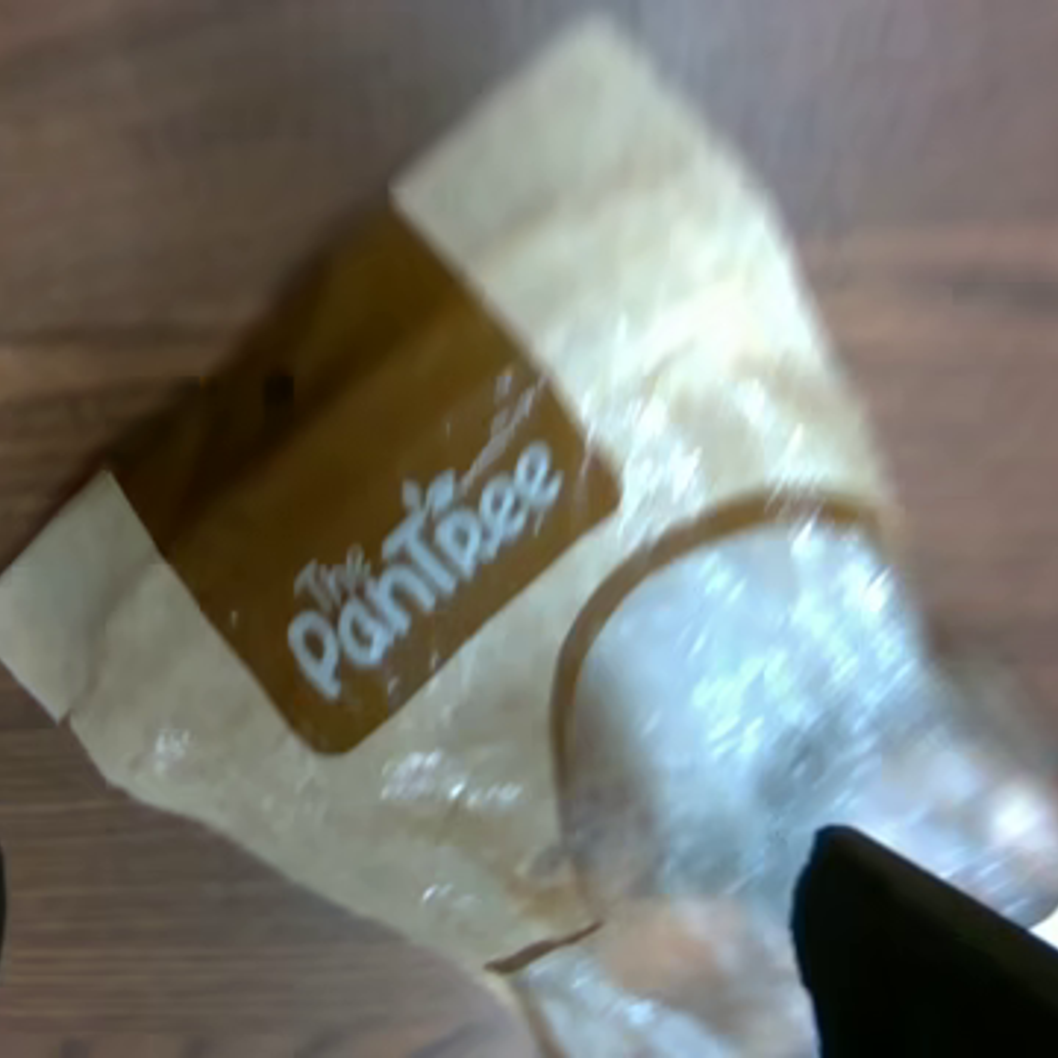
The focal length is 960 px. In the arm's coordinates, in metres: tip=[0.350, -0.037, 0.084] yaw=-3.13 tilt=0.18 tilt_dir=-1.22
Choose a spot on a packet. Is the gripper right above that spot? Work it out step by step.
Packet: pixel (456, 615)
Going straight down, the gripper lands at: (410, 613)
Gap right in the picture ≈ 0.008 m
Gap up in the picture ≈ -0.001 m
Picture right, in the arm's axes = (cos(yaw), sin(yaw)) = (cos(-3.13), sin(-3.13)) = (-1.000, -0.012)
Picture up, in the arm's axes = (-sin(yaw), cos(yaw)) = (0.012, -1.000)
Move = gap right × picture right + gap up × picture up = 0.008 × (-1.000, -0.012) + (-0.001) × (0.012, -1.000) = (-0.008, 0.001) m
Target = tip + move = (0.350, -0.037) + (-0.008, 0.001) = (0.342, -0.036) m
Length of the move = √((-0.008)² + 0.001²) = 0.008 m
Lined up (within 0.02 m)? 0.008 < 0.02, so yes
